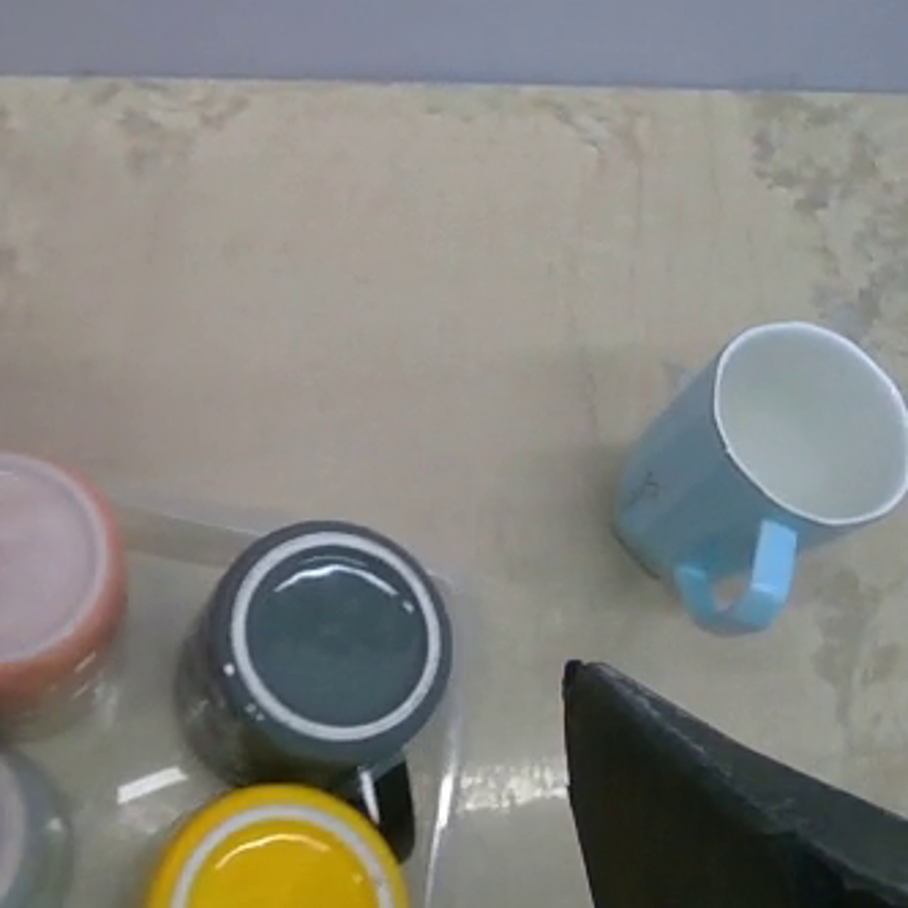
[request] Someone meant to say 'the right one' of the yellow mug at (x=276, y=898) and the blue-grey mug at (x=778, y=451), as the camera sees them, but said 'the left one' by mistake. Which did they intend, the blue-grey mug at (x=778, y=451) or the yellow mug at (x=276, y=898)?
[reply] the blue-grey mug
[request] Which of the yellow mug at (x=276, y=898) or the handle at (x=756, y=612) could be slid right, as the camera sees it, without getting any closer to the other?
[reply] the handle
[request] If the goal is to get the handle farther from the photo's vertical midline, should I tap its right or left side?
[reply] left
